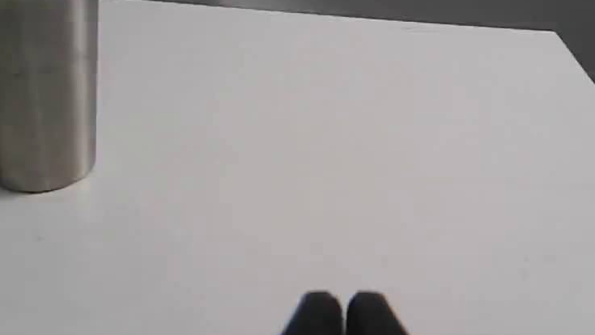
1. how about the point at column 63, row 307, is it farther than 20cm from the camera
Yes.
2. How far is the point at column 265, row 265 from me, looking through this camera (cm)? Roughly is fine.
39
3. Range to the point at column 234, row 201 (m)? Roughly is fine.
0.43
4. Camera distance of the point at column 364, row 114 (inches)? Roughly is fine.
21
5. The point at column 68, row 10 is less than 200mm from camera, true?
No.
